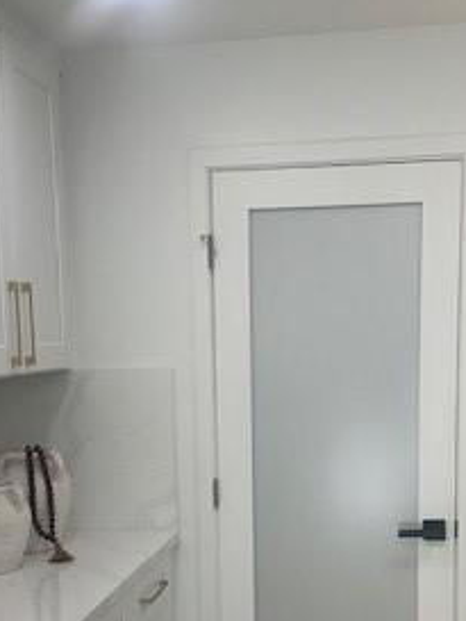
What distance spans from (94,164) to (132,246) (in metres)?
0.29

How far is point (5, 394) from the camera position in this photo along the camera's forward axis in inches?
130

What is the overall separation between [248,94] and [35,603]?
1684 mm

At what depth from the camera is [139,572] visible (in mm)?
2779

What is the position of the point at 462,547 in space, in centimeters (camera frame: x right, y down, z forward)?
(72, 73, 306)

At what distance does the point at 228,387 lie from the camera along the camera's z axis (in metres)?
3.22

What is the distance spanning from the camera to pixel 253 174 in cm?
322

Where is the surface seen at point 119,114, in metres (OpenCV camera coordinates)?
(-0.36, -0.60, 3.29)

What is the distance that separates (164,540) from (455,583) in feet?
3.04

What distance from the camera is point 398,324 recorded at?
3123mm

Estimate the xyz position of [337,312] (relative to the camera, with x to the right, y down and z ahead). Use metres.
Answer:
(0.33, 0.01, 3.16)

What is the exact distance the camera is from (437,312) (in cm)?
310

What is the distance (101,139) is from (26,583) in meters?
1.44

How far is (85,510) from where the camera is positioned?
330 cm

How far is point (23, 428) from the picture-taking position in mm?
3318

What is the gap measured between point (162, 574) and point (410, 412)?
93 centimetres

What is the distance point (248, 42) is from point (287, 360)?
972mm

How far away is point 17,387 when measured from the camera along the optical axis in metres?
3.31
